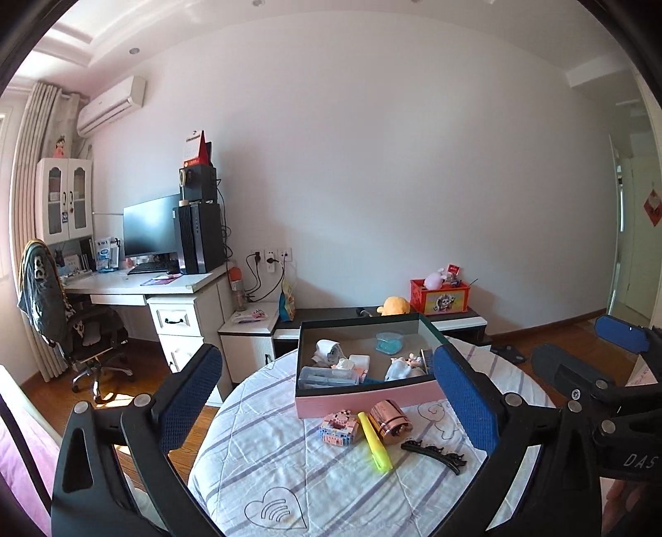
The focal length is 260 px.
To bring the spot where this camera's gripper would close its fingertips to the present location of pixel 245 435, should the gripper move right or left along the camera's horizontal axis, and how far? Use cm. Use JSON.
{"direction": "left", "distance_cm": 11.4}

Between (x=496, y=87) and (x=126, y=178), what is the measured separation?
2950 mm

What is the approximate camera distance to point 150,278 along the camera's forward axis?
1.188 m

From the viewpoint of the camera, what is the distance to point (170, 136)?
1376 mm

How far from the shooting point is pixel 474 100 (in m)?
1.269

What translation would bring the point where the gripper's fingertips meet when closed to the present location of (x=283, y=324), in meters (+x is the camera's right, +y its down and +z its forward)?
(-0.238, 0.257, 1.269)

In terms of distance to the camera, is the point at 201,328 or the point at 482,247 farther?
the point at 482,247

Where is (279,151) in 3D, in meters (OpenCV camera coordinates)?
(-0.282, -0.730, 1.405)

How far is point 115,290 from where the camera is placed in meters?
1.047

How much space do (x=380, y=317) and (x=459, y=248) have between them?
1.230 metres

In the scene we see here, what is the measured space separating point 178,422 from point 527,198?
214.2cm

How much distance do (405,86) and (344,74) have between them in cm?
40.7

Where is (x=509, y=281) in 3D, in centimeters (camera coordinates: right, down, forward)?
(136.4, 6.9, 154.0)

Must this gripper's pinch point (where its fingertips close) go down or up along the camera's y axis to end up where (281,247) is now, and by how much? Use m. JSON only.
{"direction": "up", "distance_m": 0.184}

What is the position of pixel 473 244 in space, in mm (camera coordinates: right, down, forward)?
(991, -184, 1494)

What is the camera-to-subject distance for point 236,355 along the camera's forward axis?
4.196ft

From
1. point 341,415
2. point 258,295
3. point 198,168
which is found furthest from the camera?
point 258,295

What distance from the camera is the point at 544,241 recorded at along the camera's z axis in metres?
1.461

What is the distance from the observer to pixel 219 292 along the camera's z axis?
51.21 inches

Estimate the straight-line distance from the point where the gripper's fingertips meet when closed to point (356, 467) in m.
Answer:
0.240

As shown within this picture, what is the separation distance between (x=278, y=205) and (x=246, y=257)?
14.93 inches

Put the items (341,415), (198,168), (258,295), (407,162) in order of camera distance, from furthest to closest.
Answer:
(258,295)
(407,162)
(198,168)
(341,415)

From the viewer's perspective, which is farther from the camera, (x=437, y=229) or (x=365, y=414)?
(x=437, y=229)

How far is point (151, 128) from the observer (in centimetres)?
135.9

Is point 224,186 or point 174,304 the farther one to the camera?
point 224,186

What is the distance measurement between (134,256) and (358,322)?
1631 mm

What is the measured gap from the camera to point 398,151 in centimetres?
138.9
